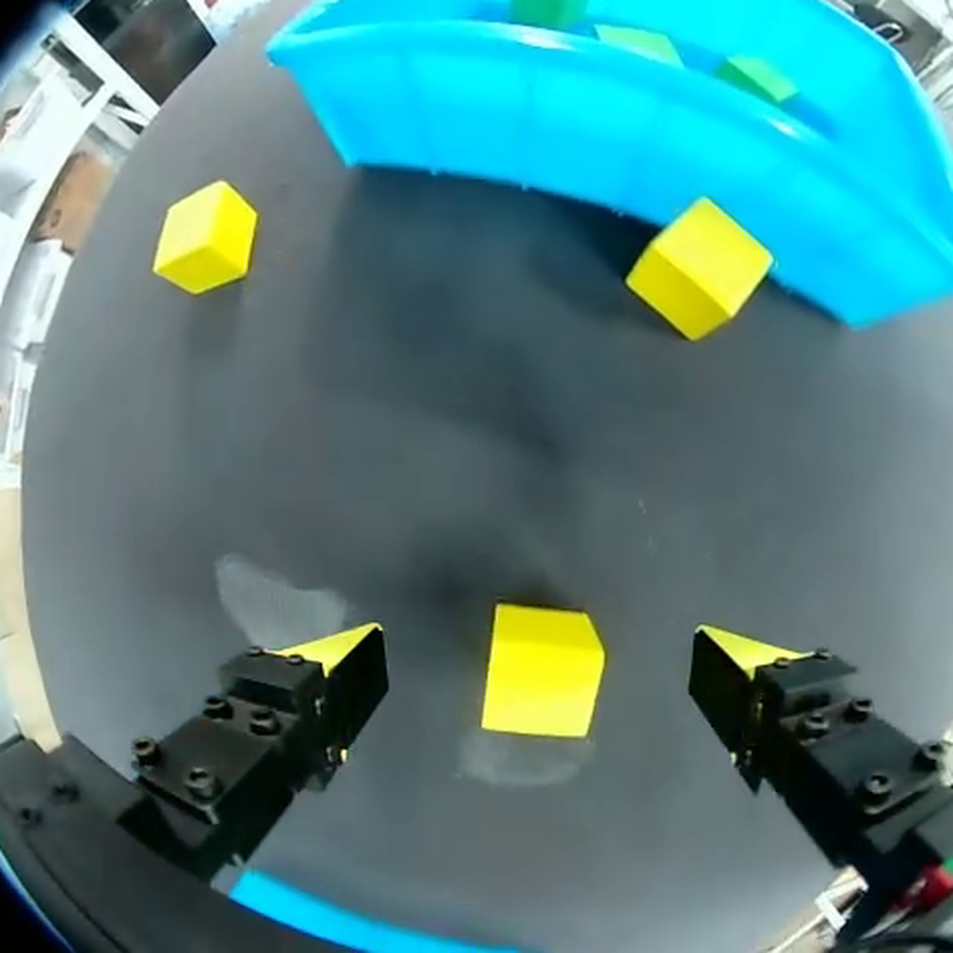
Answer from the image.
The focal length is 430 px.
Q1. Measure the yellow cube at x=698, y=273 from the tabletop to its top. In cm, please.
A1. 3.2

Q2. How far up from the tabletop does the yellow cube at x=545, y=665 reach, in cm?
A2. 3.1

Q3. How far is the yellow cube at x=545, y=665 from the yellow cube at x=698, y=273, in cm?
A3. 11.4

